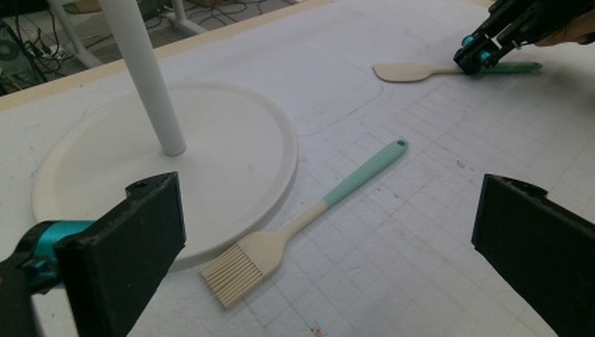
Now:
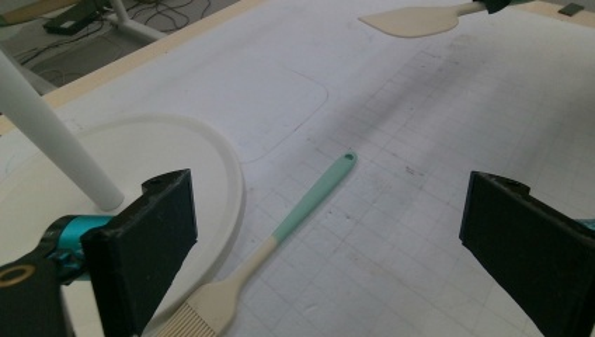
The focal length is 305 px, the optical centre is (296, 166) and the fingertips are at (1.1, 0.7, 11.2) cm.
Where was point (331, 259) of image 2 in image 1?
[378, 230]
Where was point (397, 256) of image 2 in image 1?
[444, 237]
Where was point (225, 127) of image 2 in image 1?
[283, 103]
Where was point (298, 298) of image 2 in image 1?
[342, 259]
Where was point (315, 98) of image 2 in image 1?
[369, 90]
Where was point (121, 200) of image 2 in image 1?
[184, 149]
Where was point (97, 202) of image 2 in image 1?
[164, 147]
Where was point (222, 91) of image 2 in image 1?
[281, 74]
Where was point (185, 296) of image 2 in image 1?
[236, 239]
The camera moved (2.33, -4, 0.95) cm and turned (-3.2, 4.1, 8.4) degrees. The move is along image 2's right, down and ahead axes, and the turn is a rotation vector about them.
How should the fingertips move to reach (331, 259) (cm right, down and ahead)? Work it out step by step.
Match in image 1: (378, 230)
Lens distortion: small
Without the rotation = (378, 230) rotated by (3.2, -4.1, -8.4) degrees = (361, 201)
Parallax in y = 201 − 259 = -58 px
Pixels from centre = 201 − 166 = 35 px
Depth = (focal length × move down − pixels from centre × move ahead) / parallax = (305 × (-4) − 35 × 0.95) / (-58) = (-1220 − 33.25) / (-58) = -1253.25 / (-58) = 21.6 cm
Right of the camera = (x − centre x) × depth / focal length = (331 − 296) × 21.6 / 305 = 2.5 cm
Down from the camera = (y − centre y) × depth / focal length = (259 − 166) × 21.6 / 305 = 6.6 cm
Offset = (right, down, depth) − fingertips = (2.5, 6.6, 21.6) − (1.1, 0.7, 11.2) = (1.4, 5.9, 10.4) cm
Between the fingers? no
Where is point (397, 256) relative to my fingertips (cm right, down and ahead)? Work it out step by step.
Match in image 1: (444, 237)
Lens distortion: small
Without the rotation = (444, 237) rotated by (3.2, -4.1, -8.4) degrees = (424, 198)
Parallax in y = 198 − 256 = -58 px
Pixels from centre = 198 − 166 = 32 px
Depth = (focal length × move down − pixels from centre × move ahead) / parallax = (305 × (-4) − 32 × 0.95) / (-58) = (-1220 − 30.4) / (-58) = -1250.4 / (-58) = 21.6 cm
Right of the camera = (x − centre x) × depth / focal length = (397 − 296) × 21.6 / 305 = 7.2 cm
Down from the camera = (y − centre y) × depth / focal length = (256 − 166) × 21.6 / 305 = 6.4 cm
Offset = (right, down, depth) − fingertips = (7.2, 6.4, 21.6) − (1.1, 0.7, 11.2) = (6.1, 5.7, 10.4) cm
Between the fingers? no
